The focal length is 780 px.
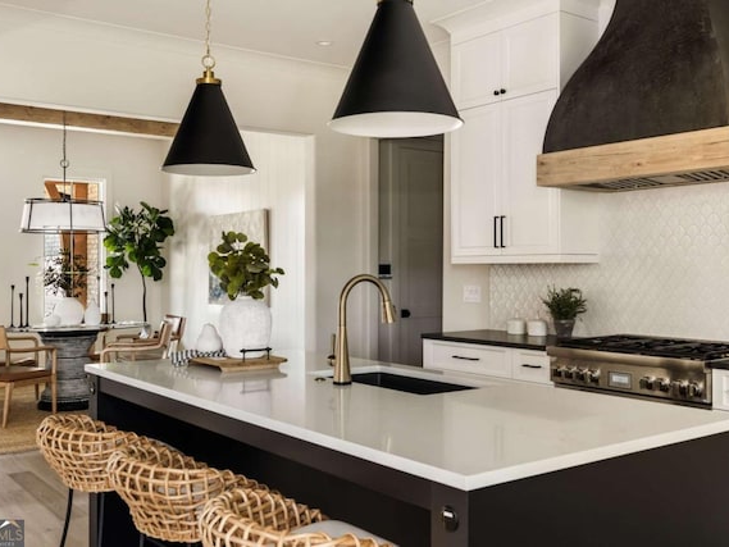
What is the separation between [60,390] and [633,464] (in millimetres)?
6383

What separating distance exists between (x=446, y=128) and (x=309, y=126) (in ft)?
11.6

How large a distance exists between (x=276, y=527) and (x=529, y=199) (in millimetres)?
2929

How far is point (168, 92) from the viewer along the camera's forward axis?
528cm

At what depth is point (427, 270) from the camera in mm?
6853

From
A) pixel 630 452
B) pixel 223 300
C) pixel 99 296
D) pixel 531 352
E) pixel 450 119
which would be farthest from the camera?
pixel 99 296

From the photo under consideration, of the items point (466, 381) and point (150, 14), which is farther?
point (150, 14)

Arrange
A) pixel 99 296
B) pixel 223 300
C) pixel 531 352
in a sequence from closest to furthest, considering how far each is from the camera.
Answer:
pixel 531 352 < pixel 223 300 < pixel 99 296

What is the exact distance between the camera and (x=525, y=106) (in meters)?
4.41

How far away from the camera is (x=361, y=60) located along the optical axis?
7.73 ft

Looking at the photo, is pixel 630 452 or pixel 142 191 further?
pixel 142 191

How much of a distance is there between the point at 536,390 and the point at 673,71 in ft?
6.23

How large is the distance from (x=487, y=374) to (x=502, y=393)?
2.04 m

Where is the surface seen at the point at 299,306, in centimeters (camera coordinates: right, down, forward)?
(-57, 29, 679)

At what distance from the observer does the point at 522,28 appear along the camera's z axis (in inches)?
175

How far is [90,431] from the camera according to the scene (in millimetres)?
2739

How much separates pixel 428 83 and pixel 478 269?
303 cm

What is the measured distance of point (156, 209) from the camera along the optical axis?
30.5 feet

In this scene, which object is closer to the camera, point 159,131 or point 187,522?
point 187,522

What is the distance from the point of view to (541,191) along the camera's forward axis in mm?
4332

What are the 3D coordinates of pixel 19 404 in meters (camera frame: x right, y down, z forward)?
(-3.35, 1.27, 7.57)

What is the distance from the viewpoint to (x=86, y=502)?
4.30m

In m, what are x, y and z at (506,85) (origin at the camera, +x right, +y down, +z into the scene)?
(0.82, -1.09, 4.53)
